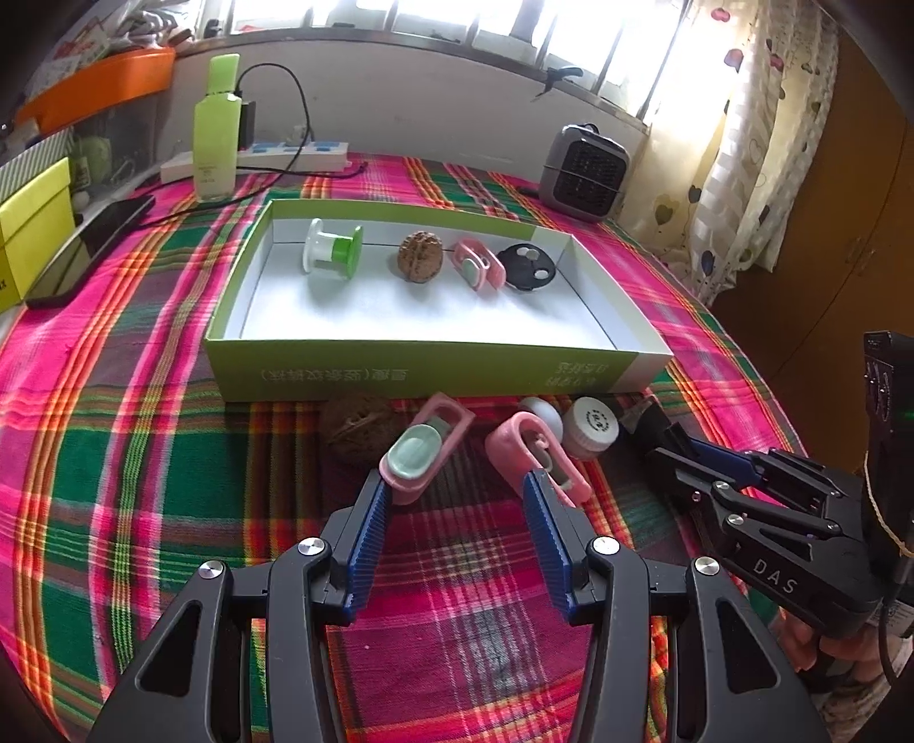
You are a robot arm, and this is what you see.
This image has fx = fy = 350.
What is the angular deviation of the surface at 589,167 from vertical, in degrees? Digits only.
7

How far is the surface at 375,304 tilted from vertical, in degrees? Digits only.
88

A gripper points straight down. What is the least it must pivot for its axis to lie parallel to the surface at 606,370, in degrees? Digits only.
1

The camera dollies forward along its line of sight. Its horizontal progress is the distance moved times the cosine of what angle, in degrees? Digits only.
44

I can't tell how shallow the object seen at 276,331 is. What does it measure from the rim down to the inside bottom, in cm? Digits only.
3.6

